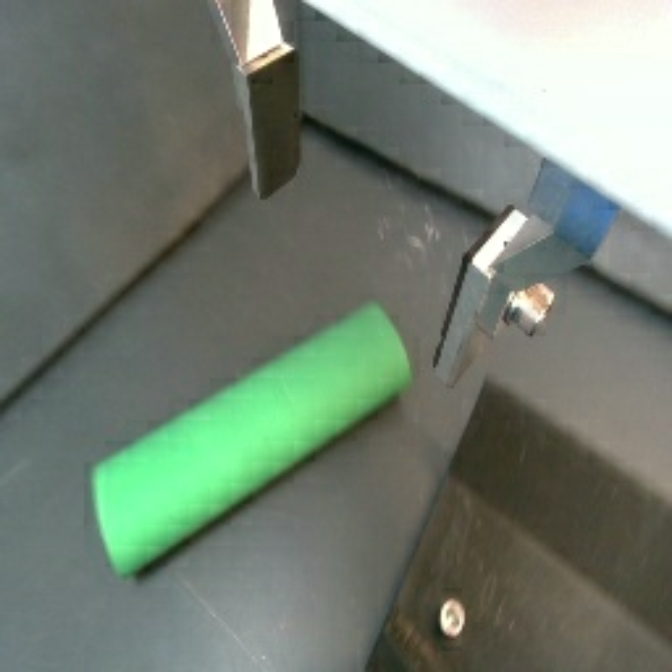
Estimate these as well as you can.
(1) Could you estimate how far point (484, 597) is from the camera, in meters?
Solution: 0.175 meters
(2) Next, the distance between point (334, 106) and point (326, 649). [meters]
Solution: 0.291 meters
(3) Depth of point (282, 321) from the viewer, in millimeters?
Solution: 254 millimeters
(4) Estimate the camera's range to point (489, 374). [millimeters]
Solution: 236 millimeters
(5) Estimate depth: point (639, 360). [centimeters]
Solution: 24.0 centimeters
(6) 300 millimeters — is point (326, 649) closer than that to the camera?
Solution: yes
